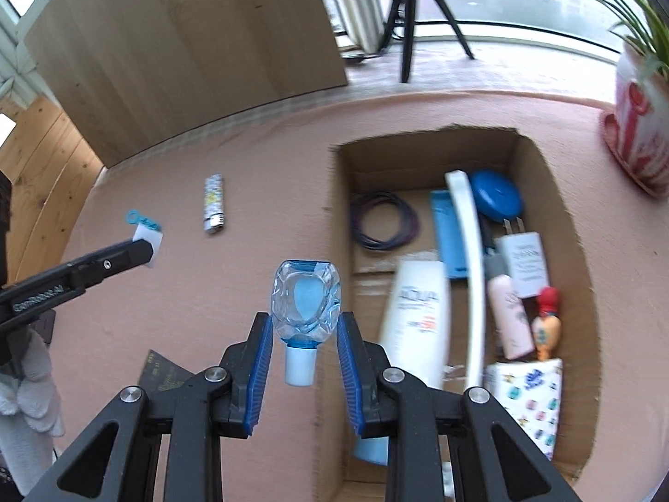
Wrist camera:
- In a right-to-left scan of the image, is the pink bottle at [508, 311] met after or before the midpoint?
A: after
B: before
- B
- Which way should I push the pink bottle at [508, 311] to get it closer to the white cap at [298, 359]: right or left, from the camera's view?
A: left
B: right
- A
